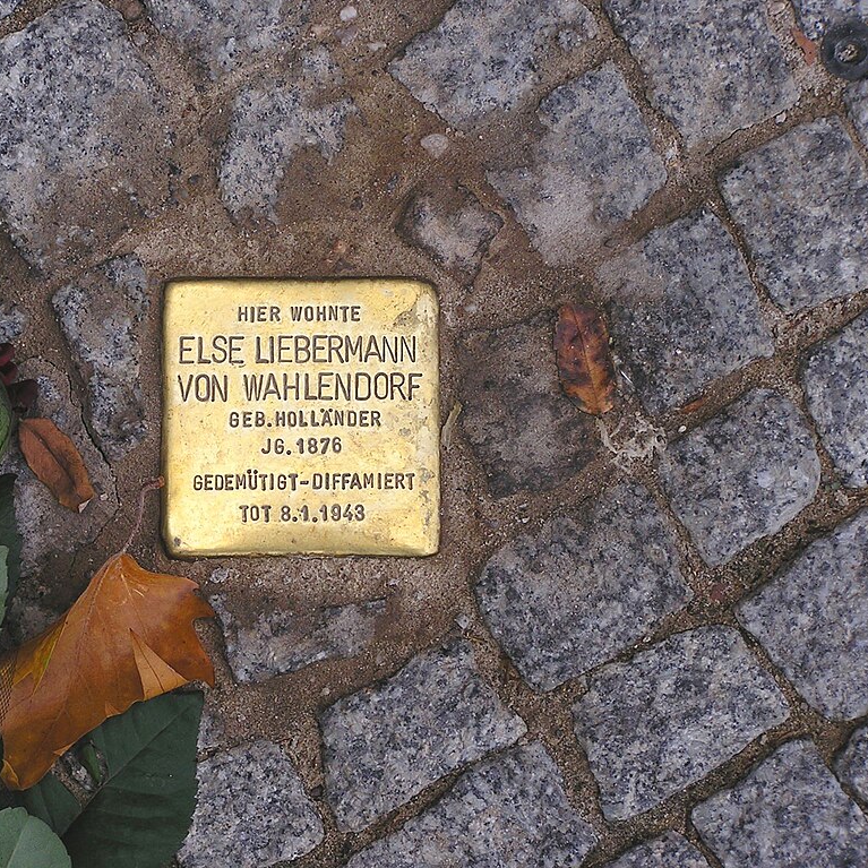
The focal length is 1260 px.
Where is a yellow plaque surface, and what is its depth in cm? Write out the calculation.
Location: (300, 417)
Edges: (223, 280), (377, 552)
Span in pixels = √((377 − 223)² + (552 − 280)²) = 313 px
Real span ≈ 11.3 cm
Distance from the camera = focal length × real span ÷ span in pixels = 1260 × 11.3 ÷ 313 = 45.5 cm
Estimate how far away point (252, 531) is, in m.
0.453
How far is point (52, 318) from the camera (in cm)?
45.5
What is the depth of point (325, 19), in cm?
45.6
